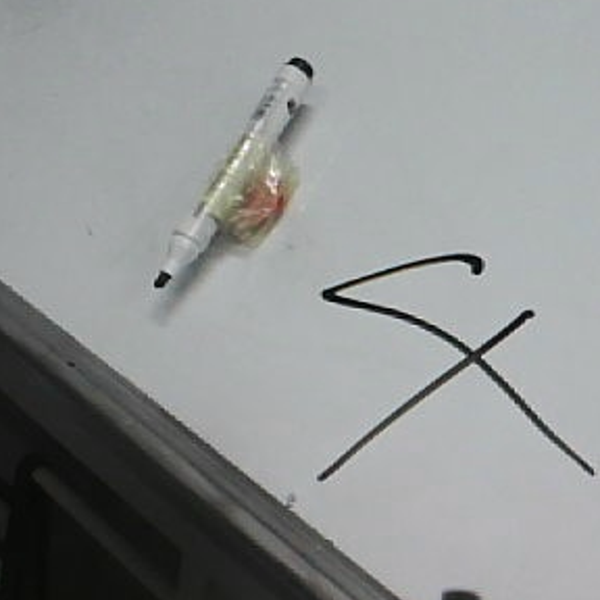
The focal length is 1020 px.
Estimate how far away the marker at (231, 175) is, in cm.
48.9
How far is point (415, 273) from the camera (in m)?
0.431
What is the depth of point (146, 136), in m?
0.522
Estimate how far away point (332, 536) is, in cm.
38.0
